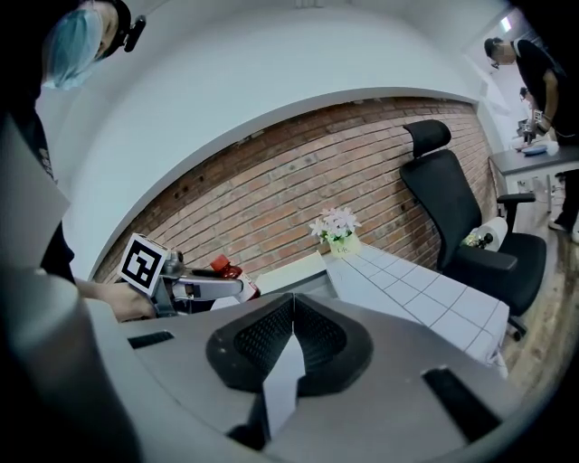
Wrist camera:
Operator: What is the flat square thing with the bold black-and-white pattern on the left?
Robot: It is a visual marker tag, the kind cameras use for tracking.
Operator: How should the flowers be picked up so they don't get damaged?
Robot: Hold them gently by the base rather than squeezing the delicate petals.
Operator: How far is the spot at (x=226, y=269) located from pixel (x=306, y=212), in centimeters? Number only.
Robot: 47.9
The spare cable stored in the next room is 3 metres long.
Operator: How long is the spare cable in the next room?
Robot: The spare cable is 3 metres long.
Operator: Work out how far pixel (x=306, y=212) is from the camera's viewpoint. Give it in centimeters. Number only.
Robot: 63.8
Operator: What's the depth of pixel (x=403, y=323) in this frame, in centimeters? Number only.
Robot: 5.3
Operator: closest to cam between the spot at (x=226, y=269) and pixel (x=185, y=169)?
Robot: spot at (x=226, y=269)
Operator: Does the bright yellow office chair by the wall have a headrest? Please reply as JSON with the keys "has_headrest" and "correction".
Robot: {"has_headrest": true, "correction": "The office chair is black, not bright yellow."}
